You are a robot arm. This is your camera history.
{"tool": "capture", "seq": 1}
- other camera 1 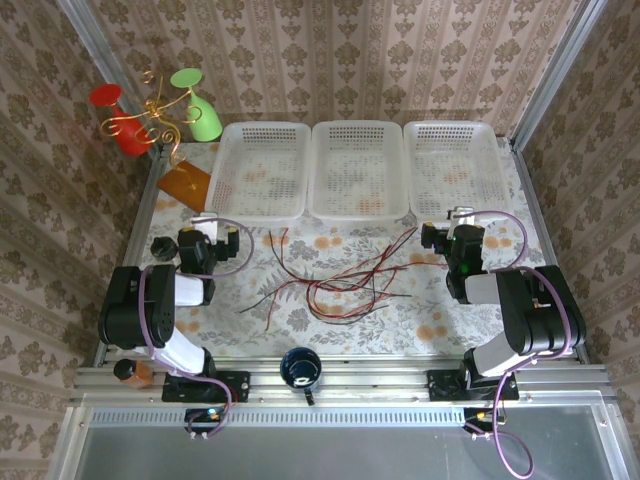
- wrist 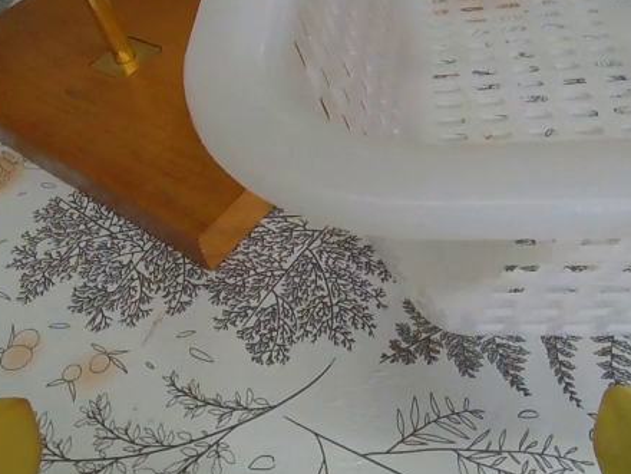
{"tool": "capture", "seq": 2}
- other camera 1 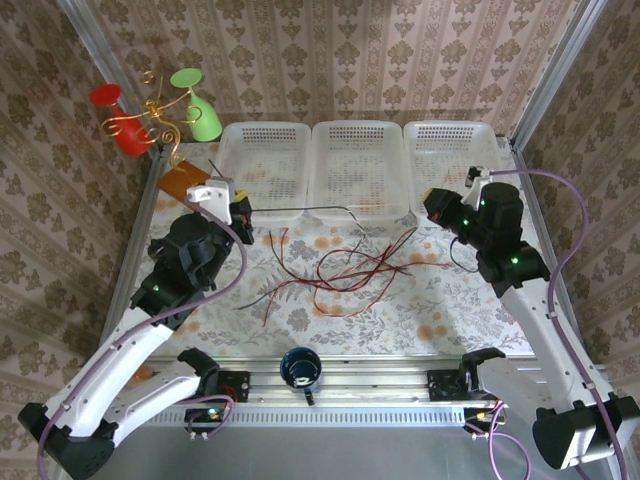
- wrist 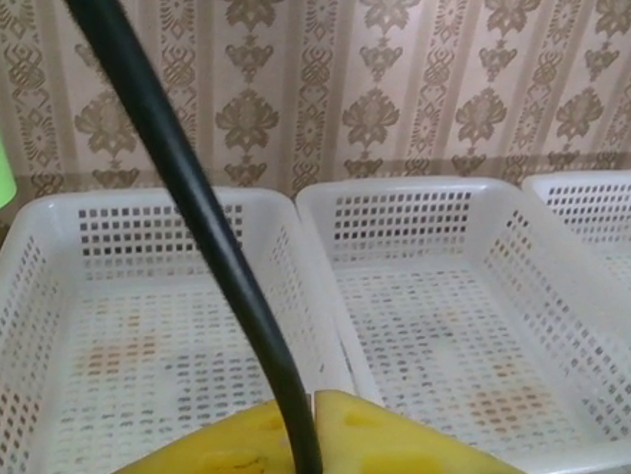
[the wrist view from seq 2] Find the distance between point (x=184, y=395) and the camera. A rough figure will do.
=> The depth at point (x=184, y=395) is 492 millimetres.
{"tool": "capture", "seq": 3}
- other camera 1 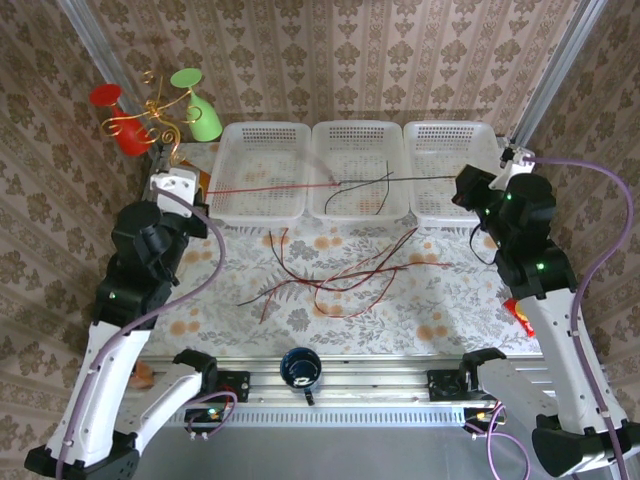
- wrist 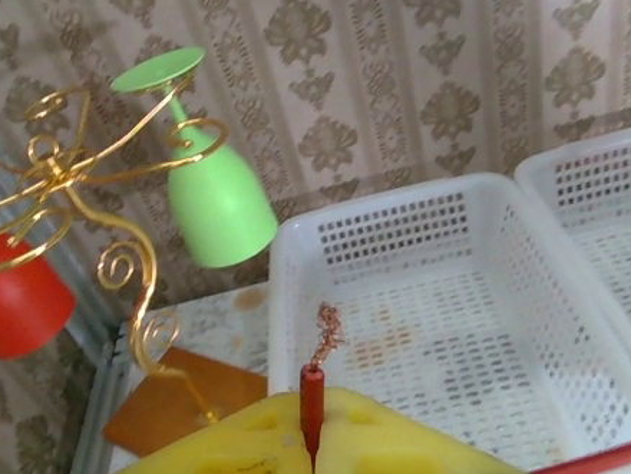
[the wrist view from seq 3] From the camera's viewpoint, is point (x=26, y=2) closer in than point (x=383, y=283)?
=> yes
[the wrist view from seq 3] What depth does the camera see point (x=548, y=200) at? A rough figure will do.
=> The camera's distance to point (x=548, y=200) comes out to 622 millimetres.
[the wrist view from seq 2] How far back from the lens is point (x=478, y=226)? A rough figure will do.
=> From the lens, point (x=478, y=226) is about 664 millimetres away.
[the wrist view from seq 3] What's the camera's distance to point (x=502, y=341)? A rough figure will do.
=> Looking through the camera, point (x=502, y=341) is about 558 millimetres away.
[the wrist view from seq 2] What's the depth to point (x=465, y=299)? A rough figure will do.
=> The depth at point (x=465, y=299) is 633 millimetres.
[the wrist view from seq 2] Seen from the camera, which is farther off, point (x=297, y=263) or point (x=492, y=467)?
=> Measured from the camera, the farther of point (x=297, y=263) and point (x=492, y=467) is point (x=297, y=263).
